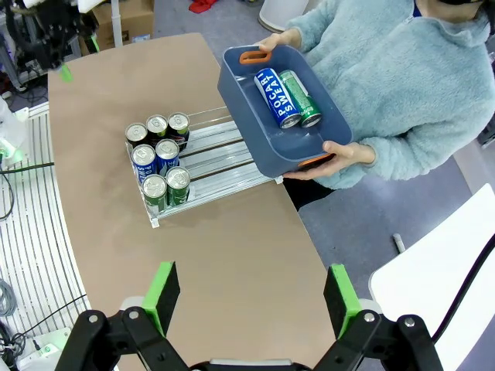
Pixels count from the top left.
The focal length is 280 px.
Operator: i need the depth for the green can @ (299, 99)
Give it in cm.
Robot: About 56.6 cm from the camera.
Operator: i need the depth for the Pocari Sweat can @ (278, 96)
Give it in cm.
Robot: About 55.7 cm from the camera.
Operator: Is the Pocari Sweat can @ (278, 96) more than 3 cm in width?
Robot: yes
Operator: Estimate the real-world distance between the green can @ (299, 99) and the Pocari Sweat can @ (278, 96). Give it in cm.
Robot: Close to 4.8 cm.
